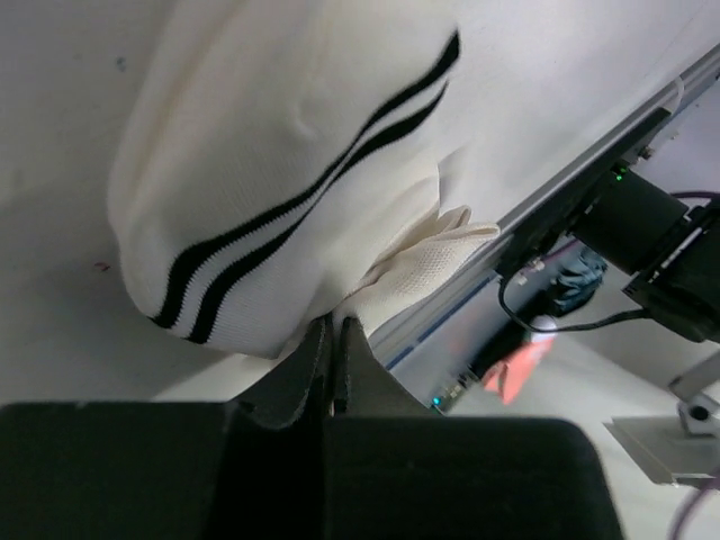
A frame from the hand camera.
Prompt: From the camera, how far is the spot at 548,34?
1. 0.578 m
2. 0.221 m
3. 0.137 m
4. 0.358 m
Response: 3

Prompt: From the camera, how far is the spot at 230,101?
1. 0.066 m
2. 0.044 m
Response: 1

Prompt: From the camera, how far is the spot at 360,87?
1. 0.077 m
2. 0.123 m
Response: 1

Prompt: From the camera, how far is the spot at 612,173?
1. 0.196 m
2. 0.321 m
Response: 2

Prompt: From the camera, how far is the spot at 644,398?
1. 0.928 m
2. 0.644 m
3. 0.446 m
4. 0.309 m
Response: 1

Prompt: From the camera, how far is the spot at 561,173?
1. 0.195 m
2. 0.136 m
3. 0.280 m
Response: 3

